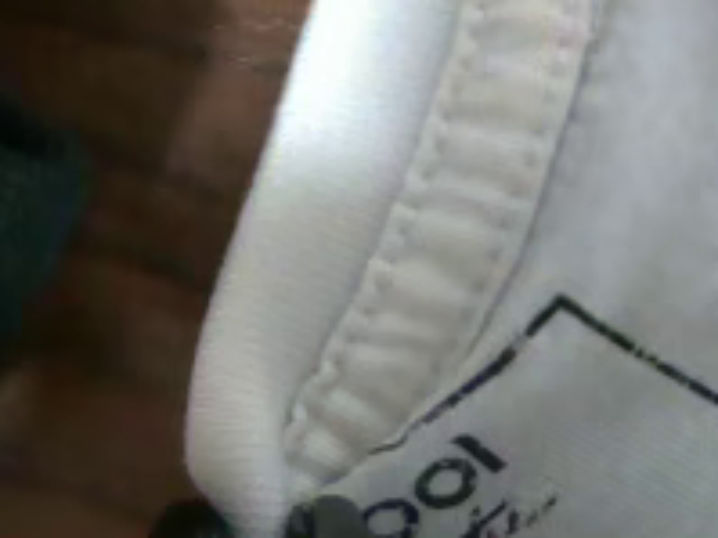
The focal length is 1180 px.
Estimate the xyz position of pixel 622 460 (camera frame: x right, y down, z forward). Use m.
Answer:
(0.021, 0.015, 0.099)

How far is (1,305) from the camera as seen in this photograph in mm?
77

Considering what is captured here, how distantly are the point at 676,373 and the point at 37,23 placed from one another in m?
0.062

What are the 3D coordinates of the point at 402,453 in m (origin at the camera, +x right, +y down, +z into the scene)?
(0.003, 0.015, 0.098)

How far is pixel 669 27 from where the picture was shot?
0.101 meters

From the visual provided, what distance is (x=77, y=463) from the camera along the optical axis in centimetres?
10.1

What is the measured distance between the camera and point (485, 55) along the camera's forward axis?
0.099 meters

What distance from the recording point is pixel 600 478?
0.324ft

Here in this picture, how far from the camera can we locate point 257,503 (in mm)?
95

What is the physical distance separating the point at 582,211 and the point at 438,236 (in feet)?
0.040

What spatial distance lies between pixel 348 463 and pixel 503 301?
0.018m

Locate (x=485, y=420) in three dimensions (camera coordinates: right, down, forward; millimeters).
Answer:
(10, 12, 98)

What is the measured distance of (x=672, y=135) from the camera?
3.93 inches

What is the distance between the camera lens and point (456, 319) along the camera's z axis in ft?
0.323

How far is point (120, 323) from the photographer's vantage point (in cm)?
10.1
